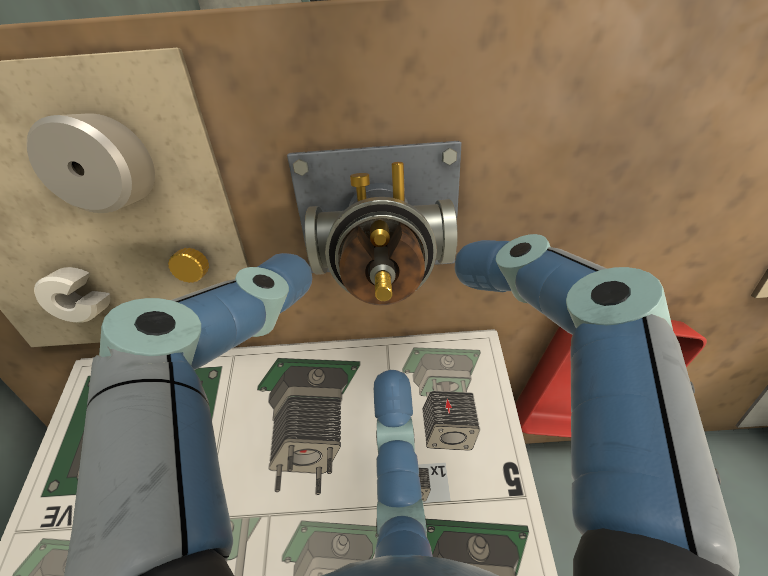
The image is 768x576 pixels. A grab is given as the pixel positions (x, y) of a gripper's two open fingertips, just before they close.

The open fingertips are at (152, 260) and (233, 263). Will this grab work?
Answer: Yes

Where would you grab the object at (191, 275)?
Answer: [[166, 240], [216, 282]]

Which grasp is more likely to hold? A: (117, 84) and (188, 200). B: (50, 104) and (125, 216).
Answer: B

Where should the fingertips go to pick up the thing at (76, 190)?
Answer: [[64, 94], [139, 217]]

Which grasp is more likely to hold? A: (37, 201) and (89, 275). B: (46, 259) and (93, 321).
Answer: B

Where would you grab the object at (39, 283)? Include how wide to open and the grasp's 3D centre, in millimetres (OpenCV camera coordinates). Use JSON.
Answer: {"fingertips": [[40, 261], [112, 320]], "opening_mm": 67, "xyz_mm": [-262, 4, 273]}

